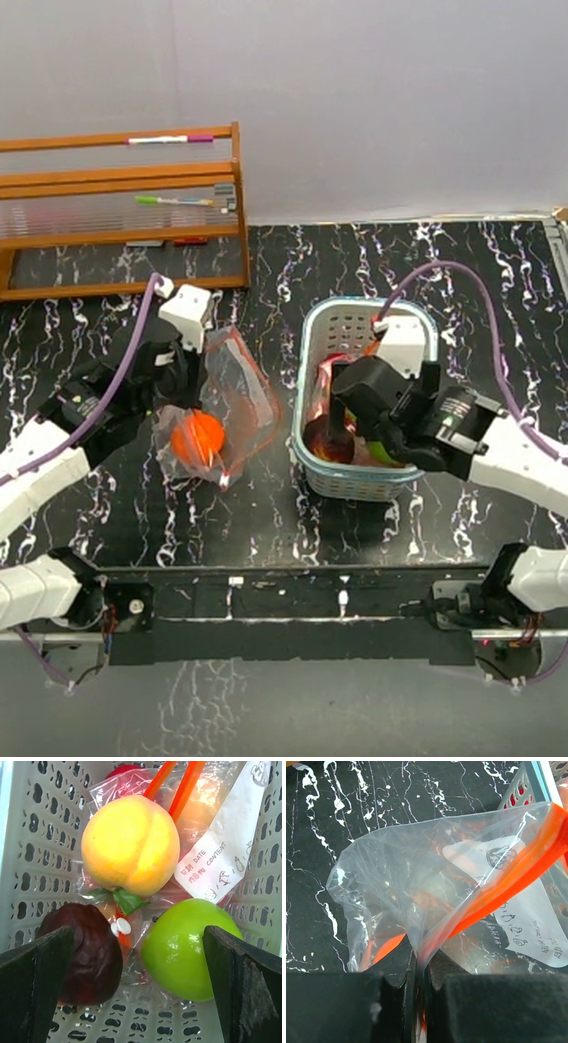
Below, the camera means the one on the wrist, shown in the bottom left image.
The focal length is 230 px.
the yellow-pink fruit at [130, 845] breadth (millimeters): 75
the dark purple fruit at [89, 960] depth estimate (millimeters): 164
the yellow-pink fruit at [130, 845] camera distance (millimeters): 164
